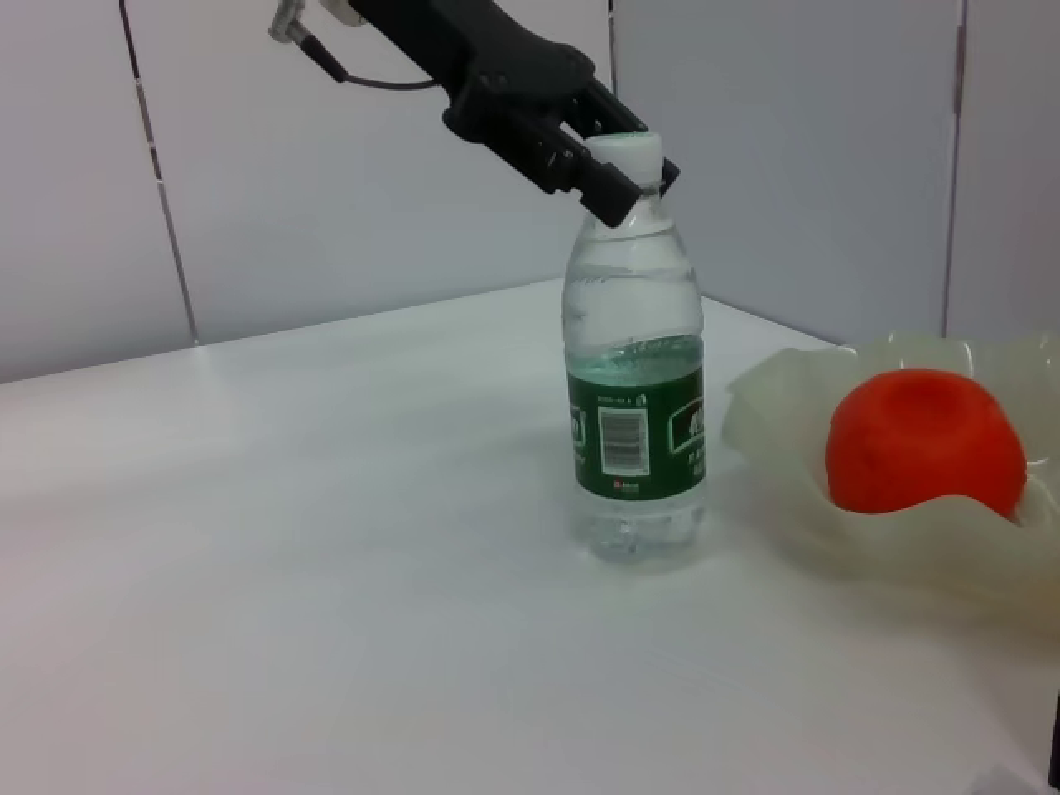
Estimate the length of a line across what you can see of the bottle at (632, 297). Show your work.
True size ≈ 18.9 cm
Edges: (630, 135), (636, 562)
Apparent size = √((636 − 630)² + (562 − 135)²) = 427 px
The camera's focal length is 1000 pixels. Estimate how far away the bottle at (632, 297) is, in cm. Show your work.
Distance from the camera = focal length × true size ÷ apparent size = 1000 × 18.9 ÷ 427 = 44.3 cm
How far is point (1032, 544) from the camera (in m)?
0.361
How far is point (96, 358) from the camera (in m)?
0.818
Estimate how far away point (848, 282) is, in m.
0.682
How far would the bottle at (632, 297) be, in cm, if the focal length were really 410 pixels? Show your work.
Distance from the camera = focal length × true size ÷ apparent size = 410 × 18.9 ÷ 427 = 18.1 cm
